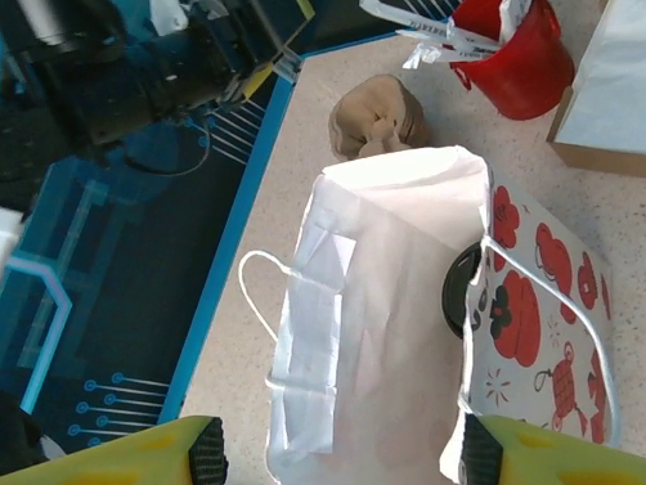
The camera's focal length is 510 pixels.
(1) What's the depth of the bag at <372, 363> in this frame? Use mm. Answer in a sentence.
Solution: The bag at <372, 363> sits about 372 mm away.
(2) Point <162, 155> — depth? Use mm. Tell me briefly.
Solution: Close to 852 mm.
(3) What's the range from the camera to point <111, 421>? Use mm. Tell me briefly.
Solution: About 837 mm.
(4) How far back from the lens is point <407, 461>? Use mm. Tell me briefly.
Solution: Somewhere near 381 mm.
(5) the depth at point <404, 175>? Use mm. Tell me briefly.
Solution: Estimated at 323 mm.
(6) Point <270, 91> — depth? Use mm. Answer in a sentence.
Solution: It's roughly 977 mm from the lens.
